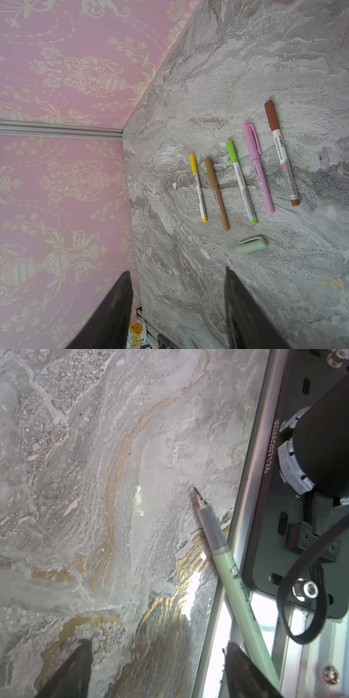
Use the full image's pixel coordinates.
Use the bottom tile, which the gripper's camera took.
sideways + vertical offset from gripper axis to the uncapped pale green pen at x=235, y=578
A rough figure will do. Reply in plain English.
Go 2 inches right and 0 inches up.
